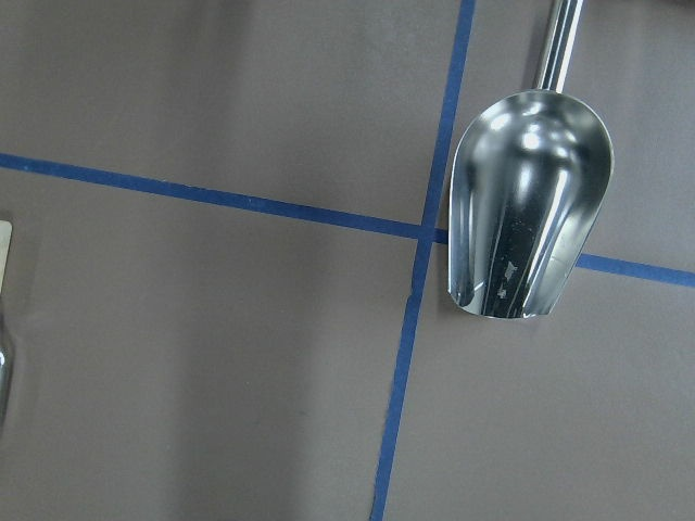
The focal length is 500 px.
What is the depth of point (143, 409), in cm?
35.3
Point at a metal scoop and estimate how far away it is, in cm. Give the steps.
Pixel: (531, 205)
Edge pixels: (464, 133), (606, 187)
Size in the image = √((606 - 464)² + (187 - 133)²) = 152 px
Real size ≈ 9.5 cm
Depth = focal length × real size / size in the image = 500 × 9.5 / 152 = 31.2 cm
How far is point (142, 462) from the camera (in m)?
0.35
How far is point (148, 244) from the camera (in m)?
0.35
